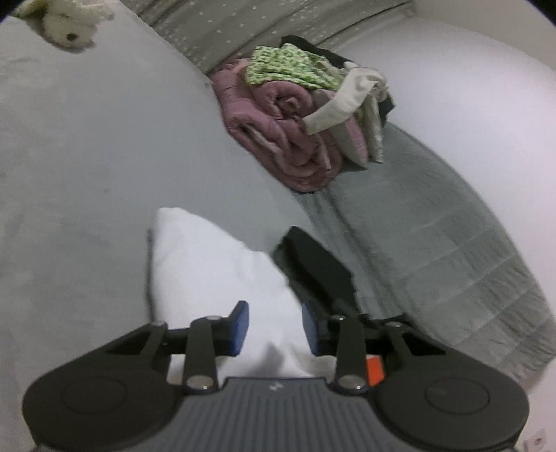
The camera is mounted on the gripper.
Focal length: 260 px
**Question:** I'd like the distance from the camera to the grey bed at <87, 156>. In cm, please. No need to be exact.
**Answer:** 20 cm

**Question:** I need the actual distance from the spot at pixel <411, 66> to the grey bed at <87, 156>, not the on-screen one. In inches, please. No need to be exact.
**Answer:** 80 in

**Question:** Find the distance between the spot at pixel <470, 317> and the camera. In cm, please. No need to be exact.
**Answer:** 60 cm

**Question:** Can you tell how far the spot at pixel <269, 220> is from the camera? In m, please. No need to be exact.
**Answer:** 0.58 m

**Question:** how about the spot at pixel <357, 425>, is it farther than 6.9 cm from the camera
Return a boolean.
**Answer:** False

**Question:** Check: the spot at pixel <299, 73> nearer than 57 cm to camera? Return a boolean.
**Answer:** False

